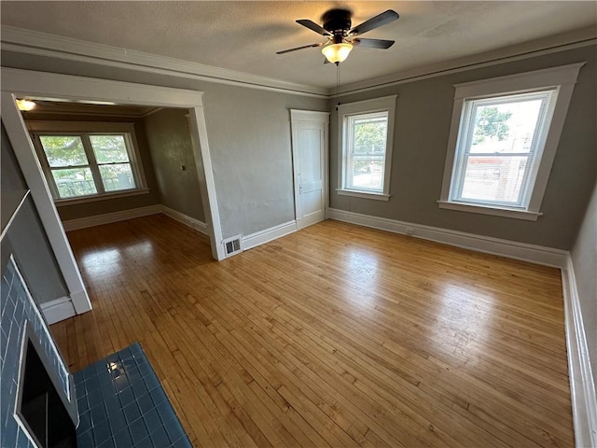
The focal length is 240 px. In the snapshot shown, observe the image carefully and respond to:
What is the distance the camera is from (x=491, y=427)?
1.40 meters

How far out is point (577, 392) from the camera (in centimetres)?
150

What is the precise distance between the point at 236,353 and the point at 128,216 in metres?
5.60

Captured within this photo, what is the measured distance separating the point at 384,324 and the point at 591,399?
3.99ft

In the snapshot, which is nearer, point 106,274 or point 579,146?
point 579,146

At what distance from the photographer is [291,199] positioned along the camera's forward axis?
14.8 ft

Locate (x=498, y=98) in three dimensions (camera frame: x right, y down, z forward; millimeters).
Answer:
(2535, -1590, 3020)

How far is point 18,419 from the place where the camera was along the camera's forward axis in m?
0.88

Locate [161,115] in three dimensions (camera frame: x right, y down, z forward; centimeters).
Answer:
(-284, -226, 495)

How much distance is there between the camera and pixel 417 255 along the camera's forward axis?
348 centimetres

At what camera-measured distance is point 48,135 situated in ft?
15.6

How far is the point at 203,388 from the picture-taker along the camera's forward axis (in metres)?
1.69

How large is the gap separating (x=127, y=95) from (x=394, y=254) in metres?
3.82

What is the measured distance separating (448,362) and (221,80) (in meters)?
3.93

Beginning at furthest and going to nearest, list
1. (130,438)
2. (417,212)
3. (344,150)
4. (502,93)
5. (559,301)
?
(344,150) → (417,212) → (502,93) → (559,301) → (130,438)

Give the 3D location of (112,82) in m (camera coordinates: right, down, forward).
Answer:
(-1.87, -1.42, 2.39)

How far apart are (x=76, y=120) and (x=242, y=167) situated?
13.7ft

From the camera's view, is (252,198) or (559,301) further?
(252,198)

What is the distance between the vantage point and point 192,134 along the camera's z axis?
3131mm

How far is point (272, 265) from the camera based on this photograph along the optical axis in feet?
11.2

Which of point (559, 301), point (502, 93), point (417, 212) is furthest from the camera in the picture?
point (417, 212)

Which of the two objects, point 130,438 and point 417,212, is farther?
point 417,212

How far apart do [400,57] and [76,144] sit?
250 inches
